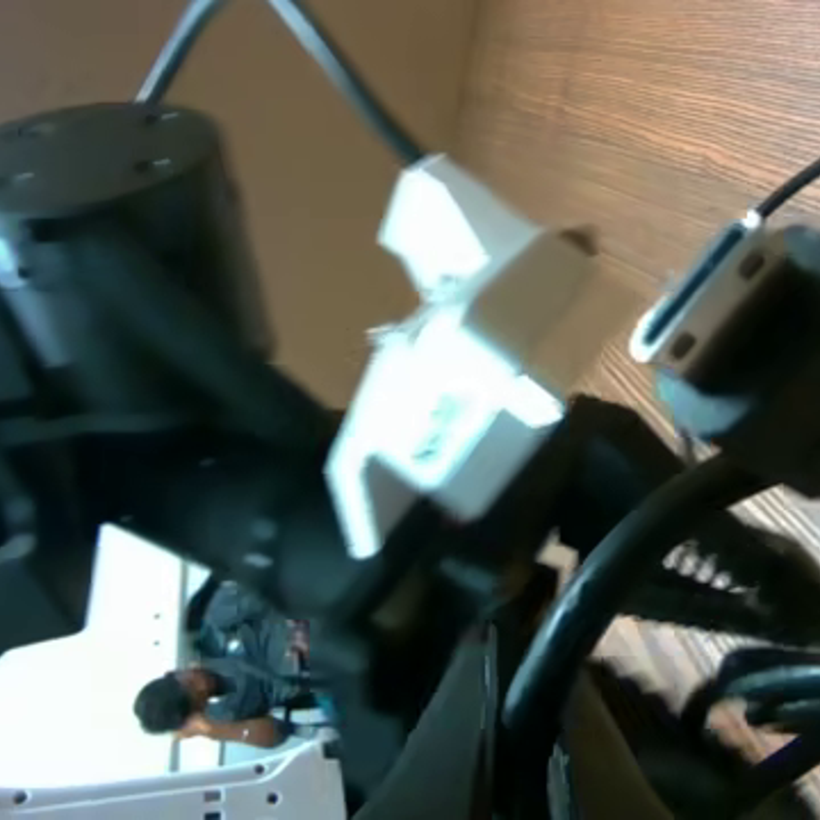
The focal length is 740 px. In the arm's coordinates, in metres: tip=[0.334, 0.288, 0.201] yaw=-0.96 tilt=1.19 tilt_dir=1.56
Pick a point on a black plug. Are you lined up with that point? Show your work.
Black plug: pixel (768, 308)
Going straight down, the gripper lands: right of the picture
Gap right in the picture ≈ 0.016 m, after correcting for the viewing angle (in raw pixels, the point is left of the landing spot)
Gap up in the picture ≈ 0.050 m
Picture right, in the arm's axes = (cos(yaw), sin(yaw)) = (cos(-0.96), sin(-0.96)) = (0.574, -0.819)
Picture up, in the arm's axes = (-sin(yaw), cos(yaw)) = (0.819, 0.574)
Move = gap right × picture right + gap up × picture up = 0.016 × (0.574, -0.819) + 0.050 × (0.819, 0.574) = (0.050, 0.016) m
Target = tip + move = (0.334, 0.288) + (0.050, 0.016) = (0.384, 0.304) m
Distance to move = √(0.050² + 0.016²) = 0.052 m
Lined up (within 0.02 m)? 0.052 ≥ 0.02, so no
